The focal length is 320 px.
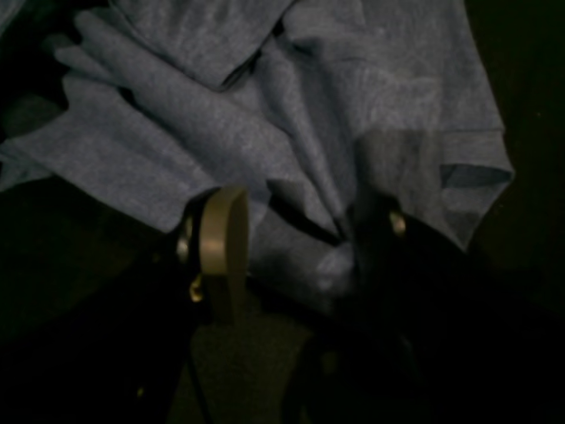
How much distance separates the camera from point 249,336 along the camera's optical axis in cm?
19.7

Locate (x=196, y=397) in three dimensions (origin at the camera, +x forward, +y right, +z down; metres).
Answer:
(0.198, -0.052, 0.113)

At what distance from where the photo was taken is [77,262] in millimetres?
209

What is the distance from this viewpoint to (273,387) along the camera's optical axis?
0.20 metres

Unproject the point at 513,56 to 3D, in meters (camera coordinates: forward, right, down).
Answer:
(0.191, 0.142, -0.096)

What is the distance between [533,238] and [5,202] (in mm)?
331

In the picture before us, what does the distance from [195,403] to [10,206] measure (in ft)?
0.56

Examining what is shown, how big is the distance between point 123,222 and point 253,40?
13.3cm

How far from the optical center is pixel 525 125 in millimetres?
188

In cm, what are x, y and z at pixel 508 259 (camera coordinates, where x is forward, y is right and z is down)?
(18.6, 13.5, 2.8)

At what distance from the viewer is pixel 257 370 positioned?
0.643 ft

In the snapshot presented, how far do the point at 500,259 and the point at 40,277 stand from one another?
28.6 centimetres

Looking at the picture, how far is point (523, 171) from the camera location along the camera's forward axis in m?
0.19

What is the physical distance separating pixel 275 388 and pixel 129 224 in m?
0.14

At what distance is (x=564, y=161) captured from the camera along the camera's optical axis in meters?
0.18

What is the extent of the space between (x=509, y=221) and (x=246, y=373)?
18.3 cm

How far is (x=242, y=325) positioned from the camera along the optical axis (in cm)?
19.8

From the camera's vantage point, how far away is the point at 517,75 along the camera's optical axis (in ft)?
0.62
